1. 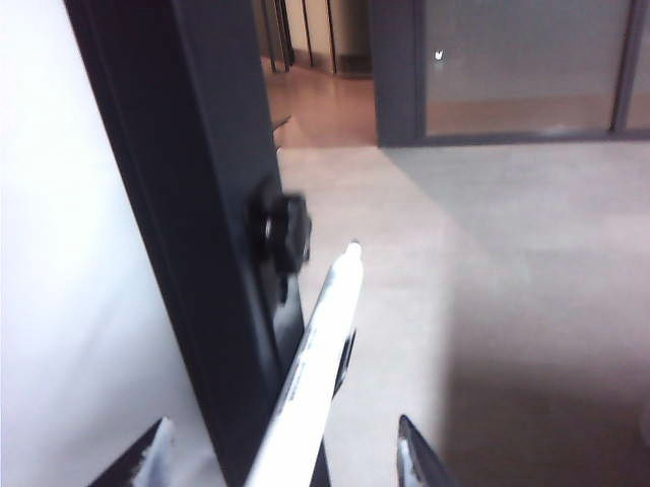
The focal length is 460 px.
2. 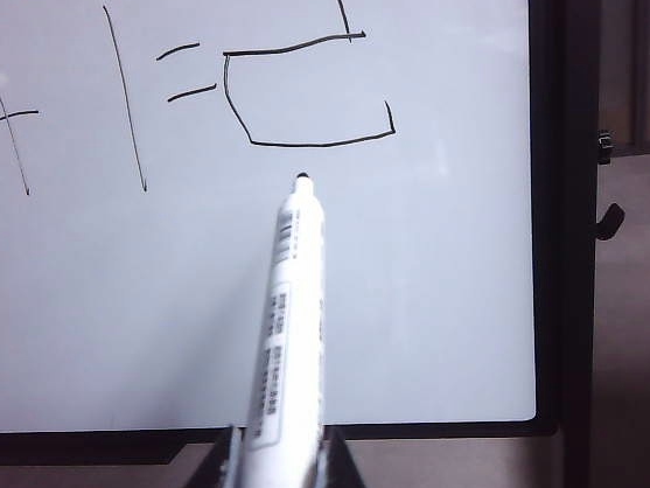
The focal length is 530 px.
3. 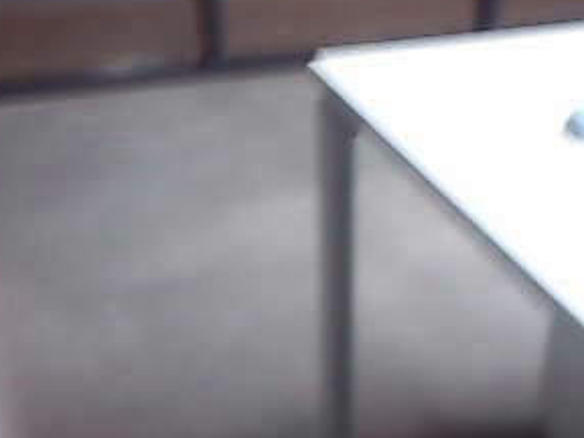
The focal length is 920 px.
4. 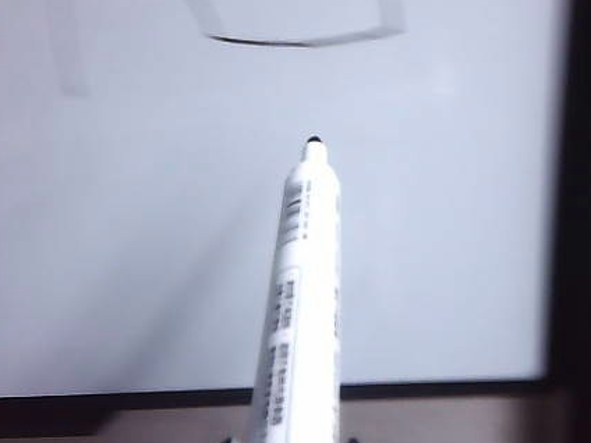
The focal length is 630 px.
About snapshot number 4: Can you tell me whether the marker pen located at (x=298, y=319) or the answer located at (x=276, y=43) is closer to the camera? marker pen
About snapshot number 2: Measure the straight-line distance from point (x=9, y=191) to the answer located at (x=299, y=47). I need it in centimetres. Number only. 26
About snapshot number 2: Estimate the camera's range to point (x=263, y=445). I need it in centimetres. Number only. 9
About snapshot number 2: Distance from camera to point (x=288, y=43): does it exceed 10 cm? Yes
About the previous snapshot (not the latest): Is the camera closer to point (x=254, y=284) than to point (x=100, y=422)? No
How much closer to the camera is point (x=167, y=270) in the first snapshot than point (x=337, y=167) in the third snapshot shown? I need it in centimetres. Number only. 101
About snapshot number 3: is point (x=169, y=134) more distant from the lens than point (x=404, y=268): Yes
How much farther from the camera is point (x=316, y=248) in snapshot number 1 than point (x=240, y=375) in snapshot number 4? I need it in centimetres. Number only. 141
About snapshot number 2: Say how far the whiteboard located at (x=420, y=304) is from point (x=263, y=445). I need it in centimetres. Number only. 33
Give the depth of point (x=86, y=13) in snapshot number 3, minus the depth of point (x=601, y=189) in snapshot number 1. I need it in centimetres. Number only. 79
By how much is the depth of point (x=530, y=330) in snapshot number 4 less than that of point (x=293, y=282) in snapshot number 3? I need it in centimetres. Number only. 168
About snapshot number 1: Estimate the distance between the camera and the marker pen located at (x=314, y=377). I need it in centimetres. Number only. 14
